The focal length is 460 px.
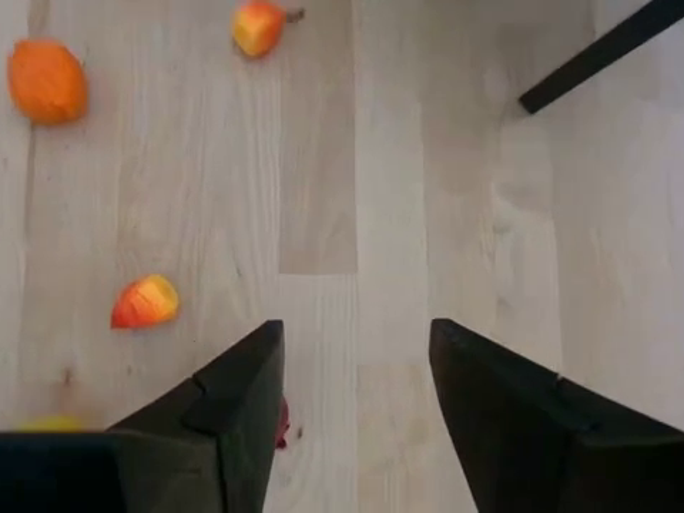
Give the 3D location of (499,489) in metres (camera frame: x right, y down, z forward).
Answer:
(0.026, 0.038, 0.077)

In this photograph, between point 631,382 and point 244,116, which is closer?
point 244,116

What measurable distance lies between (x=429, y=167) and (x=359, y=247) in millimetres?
73

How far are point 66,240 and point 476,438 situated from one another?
24.6 centimetres

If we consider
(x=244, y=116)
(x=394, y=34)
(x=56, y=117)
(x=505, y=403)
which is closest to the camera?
(x=505, y=403)

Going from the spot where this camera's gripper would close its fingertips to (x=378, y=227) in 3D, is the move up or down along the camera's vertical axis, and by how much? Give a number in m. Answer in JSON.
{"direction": "up", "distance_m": 0.038}

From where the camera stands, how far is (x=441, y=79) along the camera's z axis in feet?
1.05

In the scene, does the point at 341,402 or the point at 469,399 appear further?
the point at 341,402

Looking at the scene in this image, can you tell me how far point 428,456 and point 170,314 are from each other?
175mm

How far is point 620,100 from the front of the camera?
13.93 inches

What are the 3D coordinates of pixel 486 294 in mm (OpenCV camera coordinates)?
(93, 25, 305)

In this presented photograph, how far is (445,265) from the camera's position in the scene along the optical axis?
30.1 centimetres

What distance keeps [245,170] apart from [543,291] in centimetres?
21.1

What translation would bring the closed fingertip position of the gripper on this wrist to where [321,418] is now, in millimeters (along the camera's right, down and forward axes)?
(-15, 76, 159)

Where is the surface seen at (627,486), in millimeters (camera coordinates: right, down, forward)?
(30, 24, 50)

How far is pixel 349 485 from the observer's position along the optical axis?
267 mm

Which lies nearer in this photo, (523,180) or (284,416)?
(284,416)

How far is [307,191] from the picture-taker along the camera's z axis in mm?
285

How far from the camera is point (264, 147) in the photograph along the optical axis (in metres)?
0.28

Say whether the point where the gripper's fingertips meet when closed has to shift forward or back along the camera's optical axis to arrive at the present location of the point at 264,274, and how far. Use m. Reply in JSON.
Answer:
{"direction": "forward", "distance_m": 0.162}

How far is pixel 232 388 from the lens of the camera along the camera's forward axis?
0.226 ft

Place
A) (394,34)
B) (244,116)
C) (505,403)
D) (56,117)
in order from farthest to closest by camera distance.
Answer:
(394,34) > (244,116) > (56,117) > (505,403)

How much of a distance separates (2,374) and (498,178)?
0.32m

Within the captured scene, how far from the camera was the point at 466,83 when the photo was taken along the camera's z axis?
1.063ft

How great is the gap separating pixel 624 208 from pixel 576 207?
0.04m

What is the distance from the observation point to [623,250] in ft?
1.10

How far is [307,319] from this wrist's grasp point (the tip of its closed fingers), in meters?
0.17
